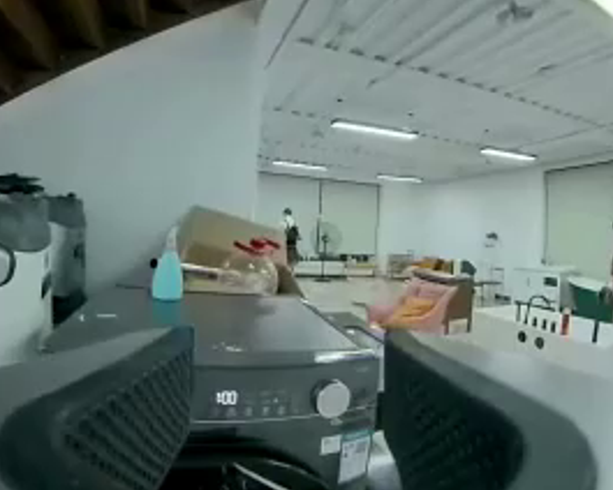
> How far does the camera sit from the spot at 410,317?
3.34 meters.
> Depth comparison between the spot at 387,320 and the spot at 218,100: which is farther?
The spot at 387,320.
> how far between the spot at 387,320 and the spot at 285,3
2.90 meters.
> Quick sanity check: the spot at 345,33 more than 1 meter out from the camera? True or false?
True.
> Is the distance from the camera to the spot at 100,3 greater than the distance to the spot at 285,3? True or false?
False.
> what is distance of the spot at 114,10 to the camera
1.38 meters.
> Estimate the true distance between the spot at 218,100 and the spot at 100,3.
0.87 meters.
